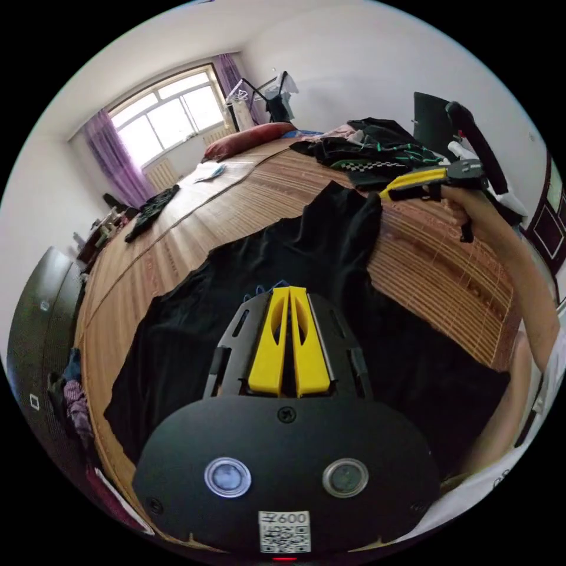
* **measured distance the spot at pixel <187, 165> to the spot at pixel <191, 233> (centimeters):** 424.7
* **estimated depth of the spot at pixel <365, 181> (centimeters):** 40.8
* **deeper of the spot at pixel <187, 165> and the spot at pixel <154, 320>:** spot at pixel <187, 165>
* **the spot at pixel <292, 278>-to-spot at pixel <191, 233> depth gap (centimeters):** 19.1
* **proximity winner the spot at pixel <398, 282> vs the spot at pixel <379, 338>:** spot at pixel <379, 338>
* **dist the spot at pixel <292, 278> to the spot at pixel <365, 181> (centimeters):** 38.3
